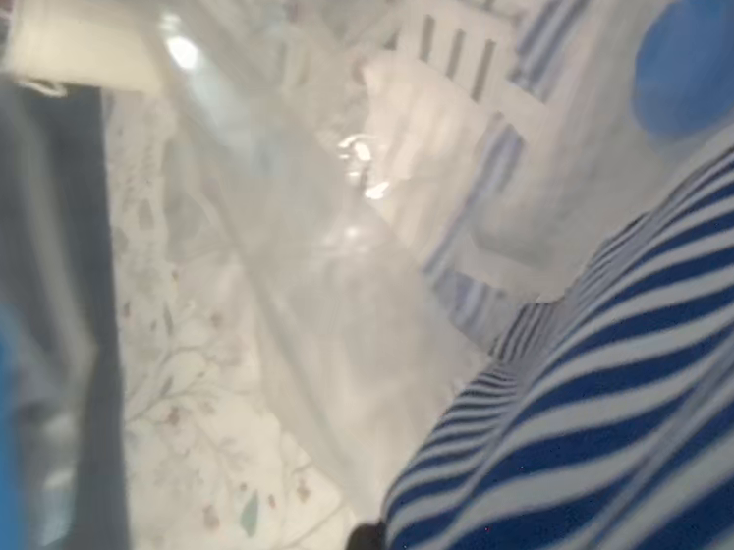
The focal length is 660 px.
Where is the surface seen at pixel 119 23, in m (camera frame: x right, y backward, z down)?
(-0.172, -0.458, -0.166)

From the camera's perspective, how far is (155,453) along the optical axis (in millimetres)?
530

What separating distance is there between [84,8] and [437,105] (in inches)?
10.86

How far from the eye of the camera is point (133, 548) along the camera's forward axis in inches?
22.01

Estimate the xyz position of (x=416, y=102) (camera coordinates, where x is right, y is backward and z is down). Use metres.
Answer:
(0.024, -0.314, -0.079)

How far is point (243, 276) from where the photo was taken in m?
0.434

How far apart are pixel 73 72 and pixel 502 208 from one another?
0.335 meters

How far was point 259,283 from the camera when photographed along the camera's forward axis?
418 mm

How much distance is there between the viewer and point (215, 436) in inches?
18.40

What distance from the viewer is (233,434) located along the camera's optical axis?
450 millimetres

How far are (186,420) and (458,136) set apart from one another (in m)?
0.302

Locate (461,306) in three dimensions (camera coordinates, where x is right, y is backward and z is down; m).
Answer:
(0.043, -0.300, 0.012)

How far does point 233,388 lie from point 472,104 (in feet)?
0.817

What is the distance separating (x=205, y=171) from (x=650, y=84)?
0.312 m

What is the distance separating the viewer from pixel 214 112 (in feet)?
1.457

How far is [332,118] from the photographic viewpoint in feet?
1.162

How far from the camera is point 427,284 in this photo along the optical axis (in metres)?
0.313

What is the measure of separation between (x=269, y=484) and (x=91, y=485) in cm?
22.8
